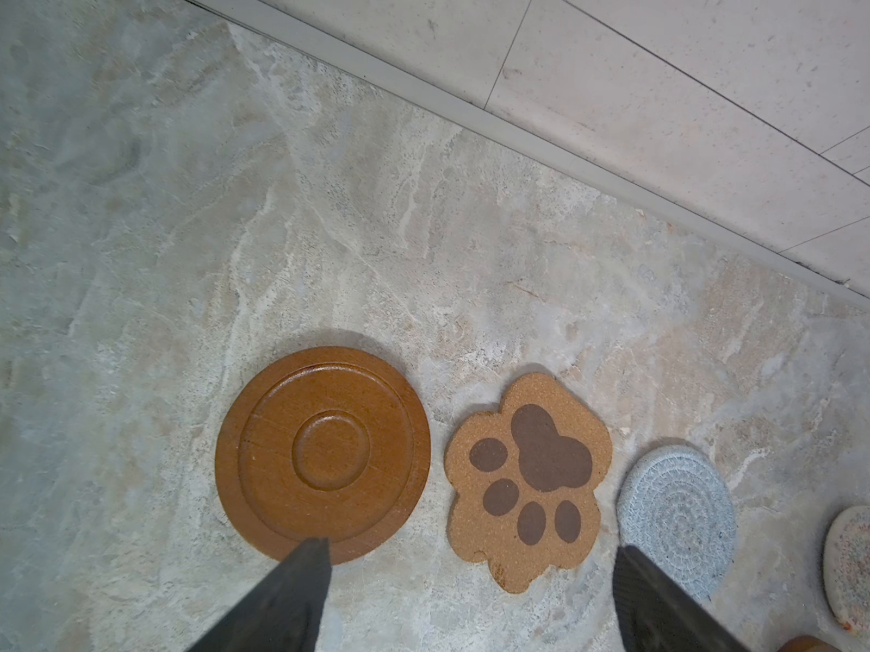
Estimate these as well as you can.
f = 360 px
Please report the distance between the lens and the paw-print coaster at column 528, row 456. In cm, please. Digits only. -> 24.0
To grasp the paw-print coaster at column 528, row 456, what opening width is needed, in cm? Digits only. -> 11.8
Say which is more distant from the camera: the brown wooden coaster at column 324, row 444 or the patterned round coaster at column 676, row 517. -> patterned round coaster
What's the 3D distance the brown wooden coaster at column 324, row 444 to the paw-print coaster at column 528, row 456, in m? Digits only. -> 0.125
